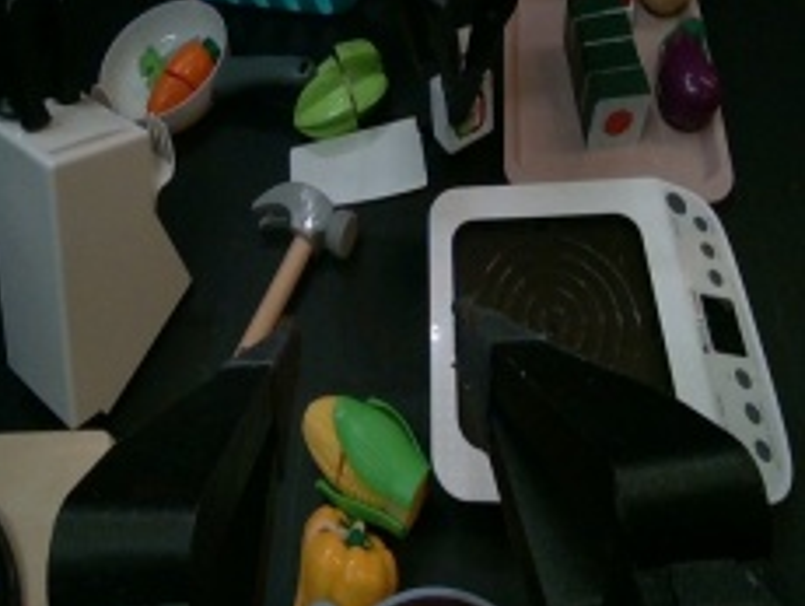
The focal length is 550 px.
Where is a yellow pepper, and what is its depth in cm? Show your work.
Pixel: (348, 569)
Endpoints: (304, 570), (397, 584)
Size in the image = √((397 - 304)² + (584 - 570)²) = 94 px
Physical size ≈ 4.3 cm
Depth = focal length · physical size / size in the image = 550 · 4.3 / 94 = 25.2 cm
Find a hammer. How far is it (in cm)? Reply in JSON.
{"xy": [302, 208], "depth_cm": 36.5}
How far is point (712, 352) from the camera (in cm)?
27.9
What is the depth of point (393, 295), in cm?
35.0
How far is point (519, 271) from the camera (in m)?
0.315
